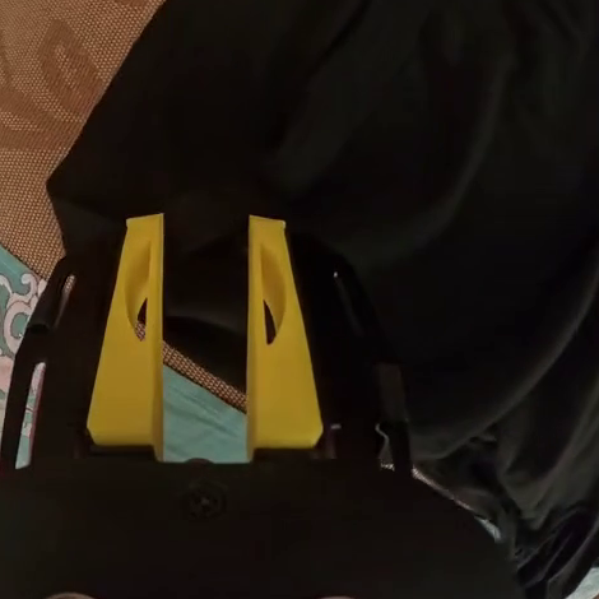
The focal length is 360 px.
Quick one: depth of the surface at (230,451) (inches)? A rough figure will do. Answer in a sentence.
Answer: From where the picture was taken, the surface at (230,451) is about 9 in away.
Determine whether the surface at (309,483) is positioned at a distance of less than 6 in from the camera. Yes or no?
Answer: Yes
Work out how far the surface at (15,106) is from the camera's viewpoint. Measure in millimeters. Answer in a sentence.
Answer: Along the camera's viewing axis, the surface at (15,106) is 160 mm out.
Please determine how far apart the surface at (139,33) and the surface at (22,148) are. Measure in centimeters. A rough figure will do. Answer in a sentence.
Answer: Going straight from the surface at (139,33) to the surface at (22,148) covers 11 cm.
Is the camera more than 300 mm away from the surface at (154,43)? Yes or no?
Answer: No
